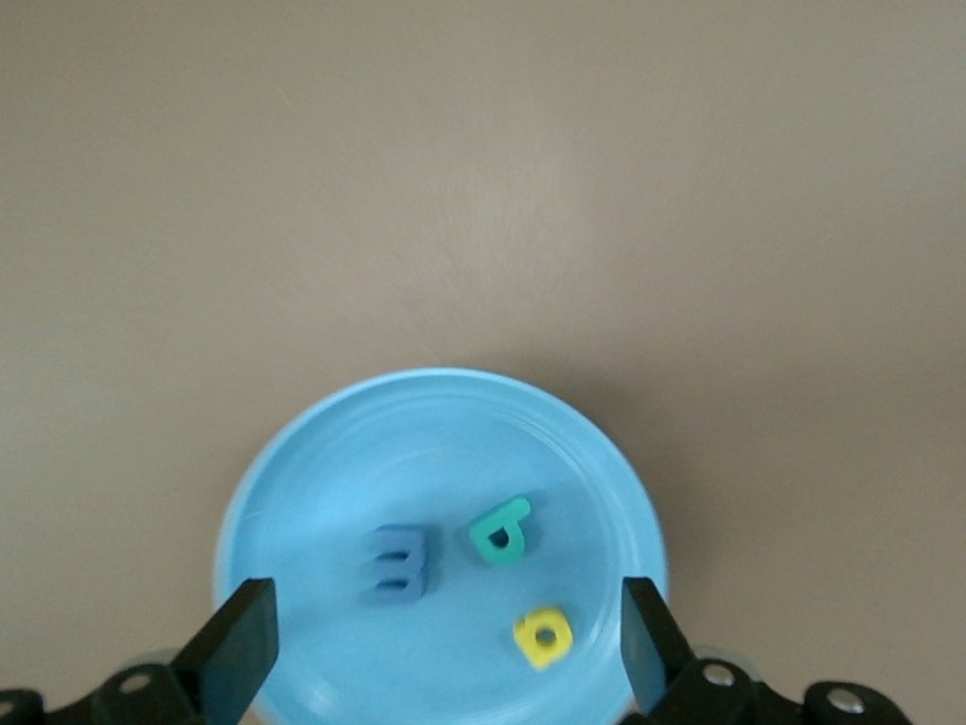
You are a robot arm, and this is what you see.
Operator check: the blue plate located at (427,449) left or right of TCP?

left

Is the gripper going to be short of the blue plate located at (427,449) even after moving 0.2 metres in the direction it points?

no

